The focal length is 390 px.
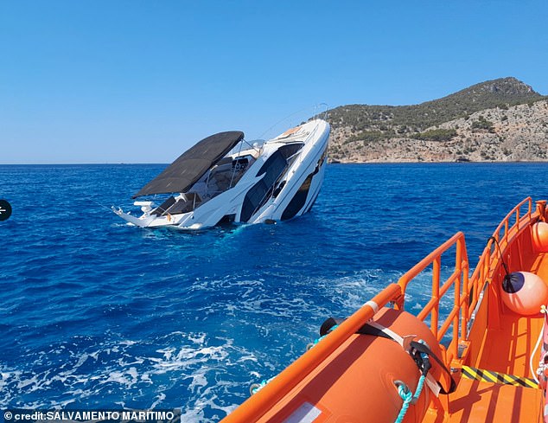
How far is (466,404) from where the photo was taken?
11.5ft

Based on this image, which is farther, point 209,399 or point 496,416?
point 209,399

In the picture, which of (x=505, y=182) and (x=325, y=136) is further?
(x=505, y=182)

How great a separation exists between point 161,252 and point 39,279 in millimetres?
4264

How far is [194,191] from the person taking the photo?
62.6 ft

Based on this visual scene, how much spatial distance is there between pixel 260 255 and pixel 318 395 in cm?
1239

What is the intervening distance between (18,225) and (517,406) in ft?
82.8

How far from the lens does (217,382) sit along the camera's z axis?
621 cm

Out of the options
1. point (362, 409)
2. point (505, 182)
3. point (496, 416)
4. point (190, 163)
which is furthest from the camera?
point (505, 182)

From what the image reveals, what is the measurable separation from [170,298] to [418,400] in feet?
27.5

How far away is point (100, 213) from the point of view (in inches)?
1043

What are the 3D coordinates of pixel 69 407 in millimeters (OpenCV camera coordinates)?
(-2990, 2870, 5648)

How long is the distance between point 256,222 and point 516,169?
2748 inches

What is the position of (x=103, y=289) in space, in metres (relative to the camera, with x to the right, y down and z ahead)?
(-4.84, 2.20, 10.95)

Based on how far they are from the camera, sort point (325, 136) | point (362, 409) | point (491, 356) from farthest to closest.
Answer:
point (325, 136)
point (491, 356)
point (362, 409)

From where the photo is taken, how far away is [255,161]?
66.0ft

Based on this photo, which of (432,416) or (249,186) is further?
(249,186)

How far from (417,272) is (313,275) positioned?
8914 mm

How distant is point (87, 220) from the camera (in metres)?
23.8

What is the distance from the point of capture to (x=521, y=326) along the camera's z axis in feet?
19.9

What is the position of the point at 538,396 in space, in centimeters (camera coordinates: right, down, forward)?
(245, 171, 358)

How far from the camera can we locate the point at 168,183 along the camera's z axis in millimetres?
17469

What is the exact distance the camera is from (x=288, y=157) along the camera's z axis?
2150 centimetres
